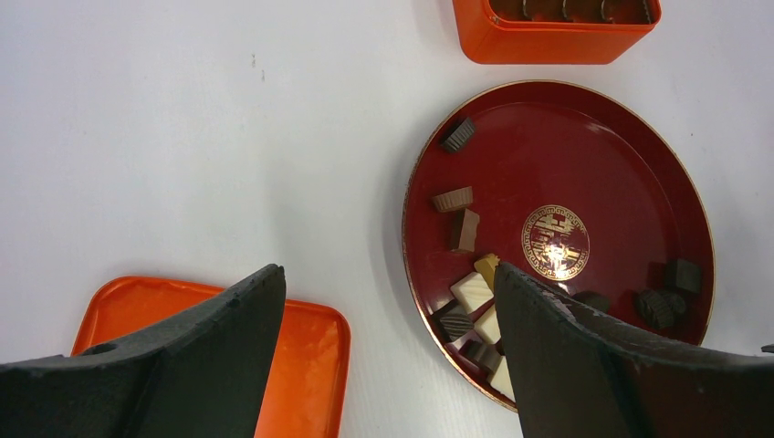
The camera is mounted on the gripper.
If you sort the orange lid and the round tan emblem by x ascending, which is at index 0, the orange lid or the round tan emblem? the orange lid
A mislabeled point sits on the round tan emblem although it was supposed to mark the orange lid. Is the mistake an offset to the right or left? right
